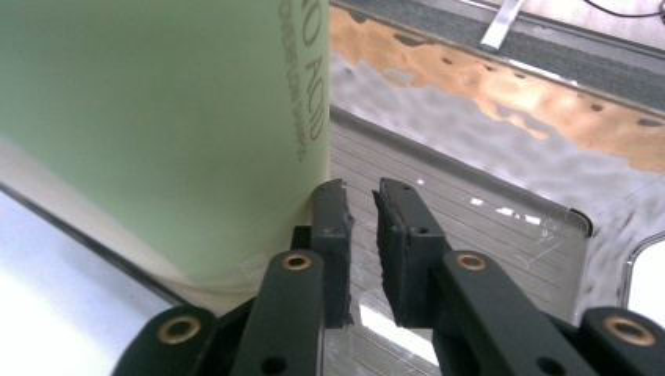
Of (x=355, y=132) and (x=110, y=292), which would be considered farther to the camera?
(x=355, y=132)

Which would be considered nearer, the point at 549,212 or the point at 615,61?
the point at 549,212

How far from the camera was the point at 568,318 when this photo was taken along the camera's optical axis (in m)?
0.168

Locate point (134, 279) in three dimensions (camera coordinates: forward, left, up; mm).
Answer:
(178, 104, -48)

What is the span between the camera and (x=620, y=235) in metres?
0.164

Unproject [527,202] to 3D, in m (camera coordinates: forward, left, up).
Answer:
(0.199, -0.115, -0.009)

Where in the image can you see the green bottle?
(157,118)

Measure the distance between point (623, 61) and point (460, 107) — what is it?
1437mm

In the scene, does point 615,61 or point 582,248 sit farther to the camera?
point 615,61

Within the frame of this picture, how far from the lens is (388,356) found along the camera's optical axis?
0.158 meters

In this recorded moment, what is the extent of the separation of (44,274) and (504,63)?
25.3 centimetres

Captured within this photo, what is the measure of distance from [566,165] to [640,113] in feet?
0.134

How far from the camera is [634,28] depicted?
1271 mm

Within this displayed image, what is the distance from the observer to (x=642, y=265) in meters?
0.145

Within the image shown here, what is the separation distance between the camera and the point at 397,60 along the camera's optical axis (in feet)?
0.593

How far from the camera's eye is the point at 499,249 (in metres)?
0.186

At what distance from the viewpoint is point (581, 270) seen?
0.179 meters

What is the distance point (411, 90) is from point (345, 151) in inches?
2.15
